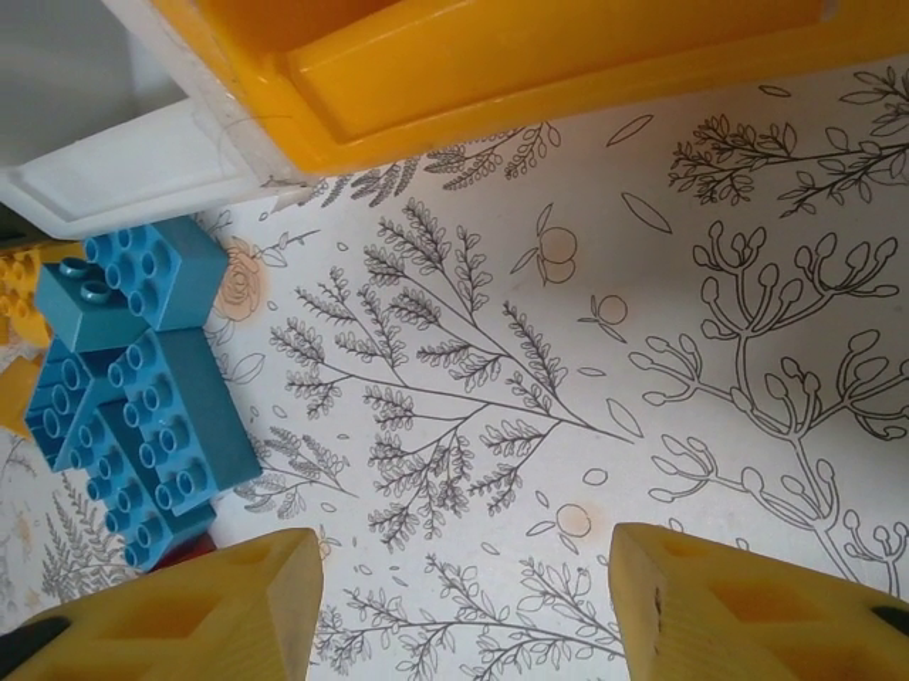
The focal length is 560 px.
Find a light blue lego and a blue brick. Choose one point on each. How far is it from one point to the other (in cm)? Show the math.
Light blue lego: pixel (165, 263), depth ≈ 18.2 cm
Blue brick: pixel (87, 312), depth ≈ 19.4 cm
Offset in the image plane ≈ 3.8 cm
Depth offset = 19.4 - 18.2 = 1.2 cm
Total distance = sqrt(offset in the image plane^2 + depth offset^2) = sqrt(3.8^2 + 1.2^2) = 4.0 cm
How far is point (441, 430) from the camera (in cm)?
15.9
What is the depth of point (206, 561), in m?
0.078
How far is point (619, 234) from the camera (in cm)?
12.6
